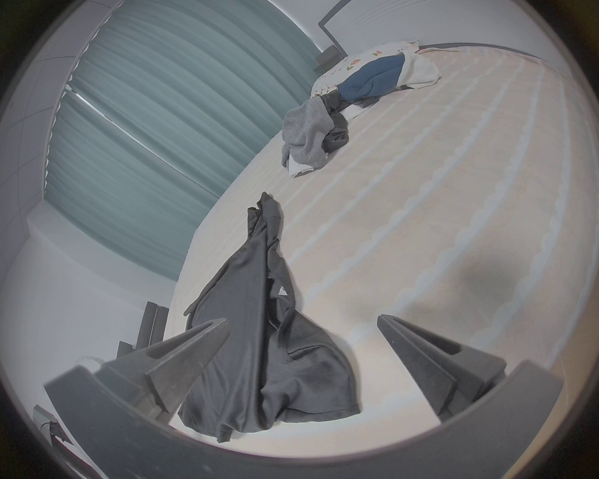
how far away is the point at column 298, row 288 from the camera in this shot 23.0 centimetres
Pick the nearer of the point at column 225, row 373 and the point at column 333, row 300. The point at column 333, row 300
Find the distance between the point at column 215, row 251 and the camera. 58.4 centimetres
